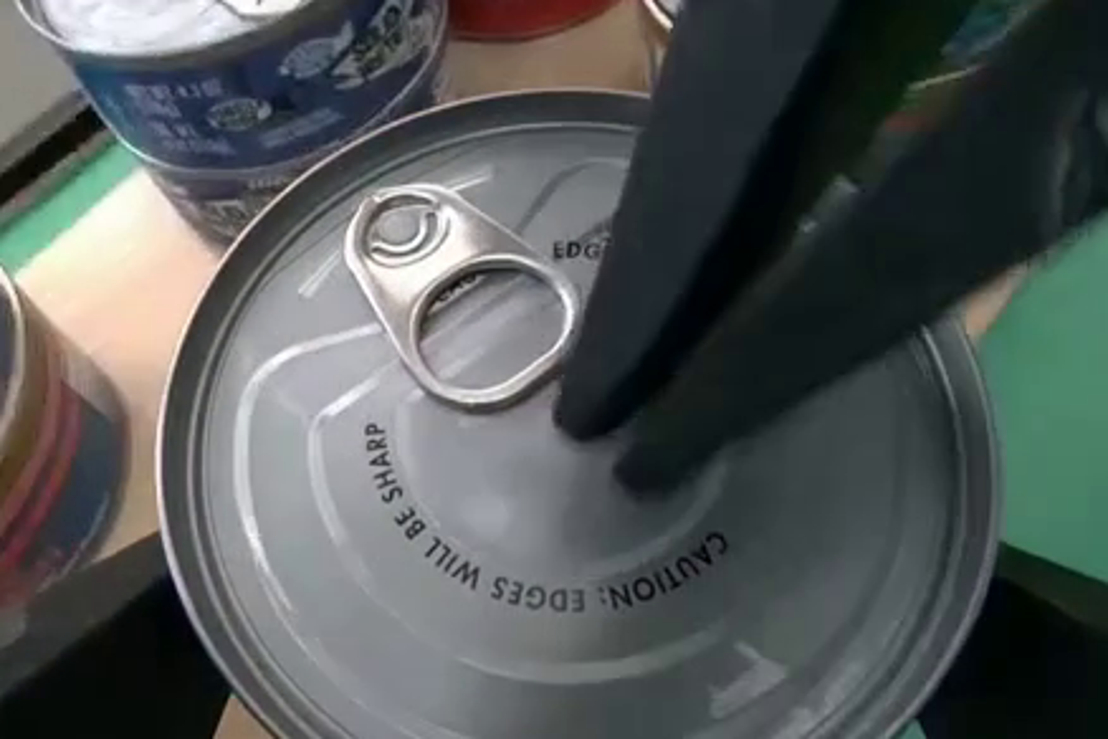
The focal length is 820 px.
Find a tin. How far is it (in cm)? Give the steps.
Location: (557, 659)
Edge pixels: (229, 253), (895, 736)
Apparent size = √((895 - 229)² + (736 - 253)²) = 823 px
Actual size ≈ 7.7 cm
Depth = focal length × actual size / apparent size = 820 × 7.7 / 823 = 7.7 cm
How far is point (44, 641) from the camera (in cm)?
6.7
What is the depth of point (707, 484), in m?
0.073
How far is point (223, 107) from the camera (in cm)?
16.1
